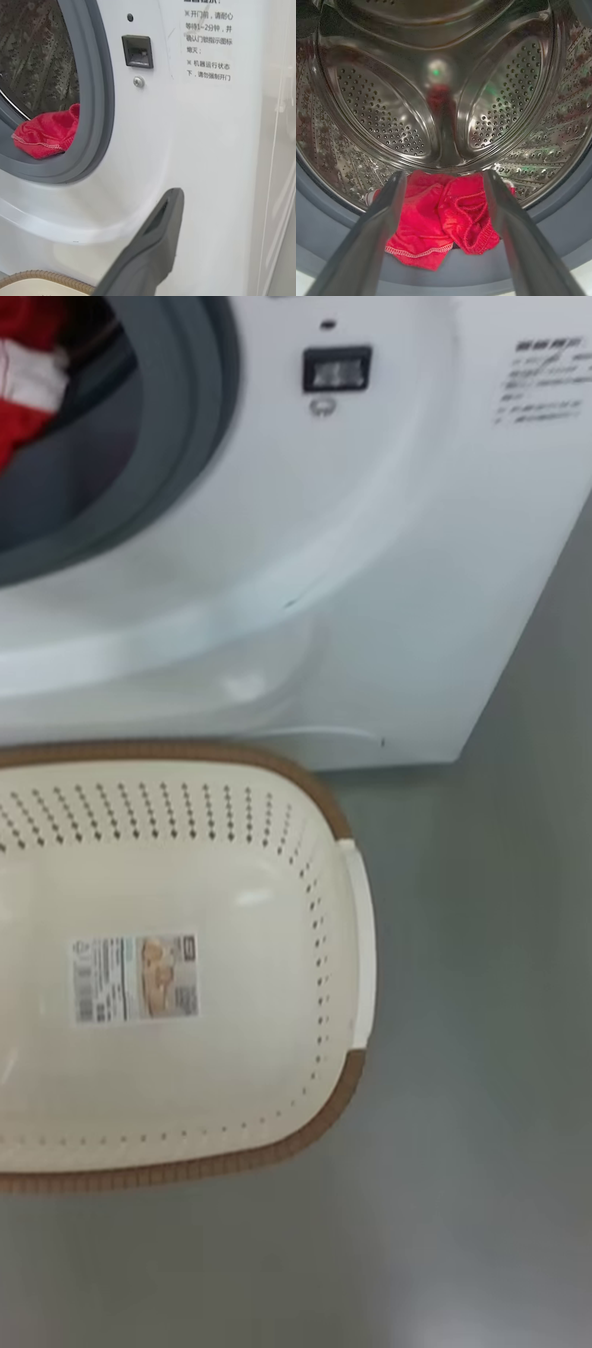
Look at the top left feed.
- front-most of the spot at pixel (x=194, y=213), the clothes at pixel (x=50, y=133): spot at pixel (x=194, y=213)
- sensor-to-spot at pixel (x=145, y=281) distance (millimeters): 72
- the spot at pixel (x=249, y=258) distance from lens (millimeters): 236
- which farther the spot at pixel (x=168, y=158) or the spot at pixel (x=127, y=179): spot at pixel (x=127, y=179)
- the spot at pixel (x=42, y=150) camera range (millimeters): 422
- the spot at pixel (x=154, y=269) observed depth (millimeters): 78
